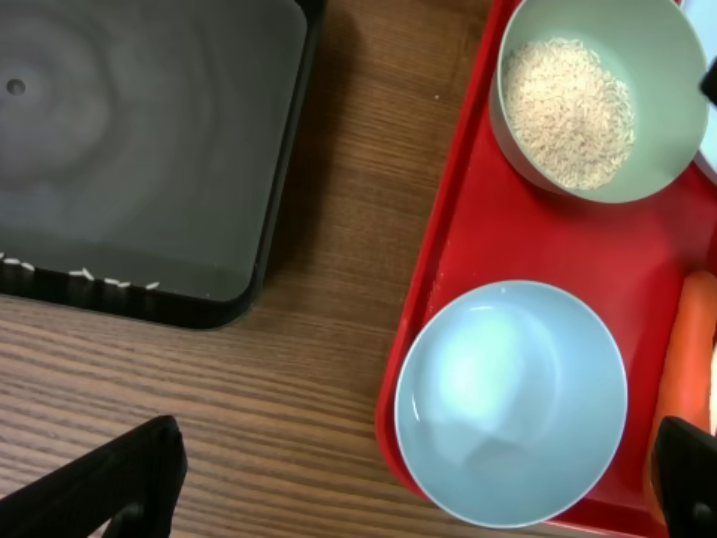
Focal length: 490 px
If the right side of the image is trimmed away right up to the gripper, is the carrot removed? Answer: yes
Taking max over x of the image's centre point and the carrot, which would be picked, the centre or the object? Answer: the object
